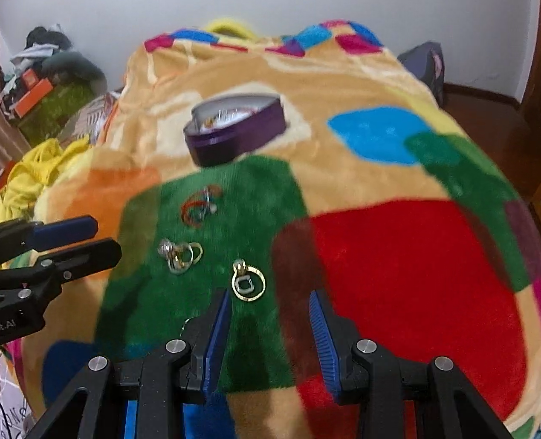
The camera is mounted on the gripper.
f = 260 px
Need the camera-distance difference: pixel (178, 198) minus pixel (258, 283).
approximately 6.5 centimeters

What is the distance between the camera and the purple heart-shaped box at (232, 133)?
approximately 21.8 centimeters

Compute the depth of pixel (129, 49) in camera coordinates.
approximately 124.6 centimeters

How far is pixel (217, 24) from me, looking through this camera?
approximately 116.0 centimeters

